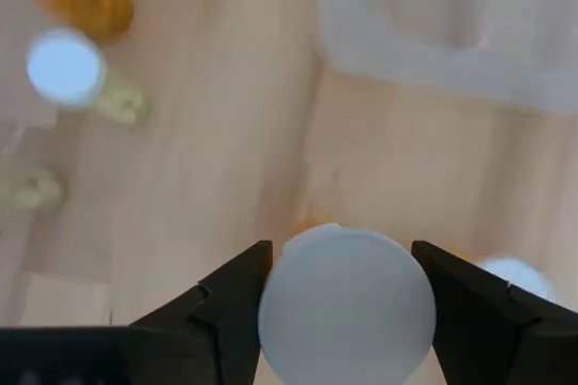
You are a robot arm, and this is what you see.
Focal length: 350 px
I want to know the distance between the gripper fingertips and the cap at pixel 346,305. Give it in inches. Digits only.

1.2

